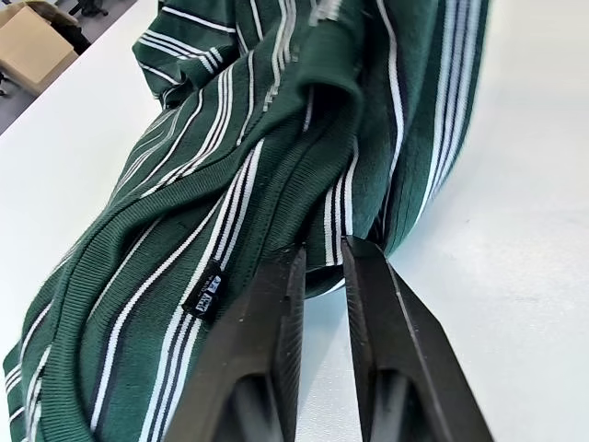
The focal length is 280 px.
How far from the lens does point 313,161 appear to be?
10.3cm

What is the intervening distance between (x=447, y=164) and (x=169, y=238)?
0.115 m

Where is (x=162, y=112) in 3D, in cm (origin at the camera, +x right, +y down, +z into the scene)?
(-12.5, -11.0, 24.9)

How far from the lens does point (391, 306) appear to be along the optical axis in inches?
2.48

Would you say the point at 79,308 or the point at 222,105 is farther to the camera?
the point at 222,105

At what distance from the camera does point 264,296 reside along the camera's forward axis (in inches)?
2.57

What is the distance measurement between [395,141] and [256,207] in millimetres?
56

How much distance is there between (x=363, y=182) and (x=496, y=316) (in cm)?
7.7

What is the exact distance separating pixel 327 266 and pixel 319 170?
0.115ft

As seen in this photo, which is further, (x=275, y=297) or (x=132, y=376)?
(x=132, y=376)

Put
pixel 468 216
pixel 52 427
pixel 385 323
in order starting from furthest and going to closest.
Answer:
pixel 468 216
pixel 52 427
pixel 385 323

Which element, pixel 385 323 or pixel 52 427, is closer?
pixel 385 323

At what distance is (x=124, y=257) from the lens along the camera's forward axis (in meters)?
0.111

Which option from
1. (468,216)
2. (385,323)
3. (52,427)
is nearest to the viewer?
(385,323)

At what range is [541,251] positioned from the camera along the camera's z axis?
121mm

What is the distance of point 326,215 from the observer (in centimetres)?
10.1

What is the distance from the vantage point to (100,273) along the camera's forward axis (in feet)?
0.355

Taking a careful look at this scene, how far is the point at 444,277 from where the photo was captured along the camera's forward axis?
126 mm

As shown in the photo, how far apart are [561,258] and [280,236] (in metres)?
0.120

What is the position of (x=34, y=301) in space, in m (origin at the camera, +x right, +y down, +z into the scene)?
(-0.136, 0.033, 0.140)

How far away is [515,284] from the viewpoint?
0.118m

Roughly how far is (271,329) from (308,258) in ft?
0.151

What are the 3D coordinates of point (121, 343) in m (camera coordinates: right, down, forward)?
(-0.063, 0.037, 0.097)
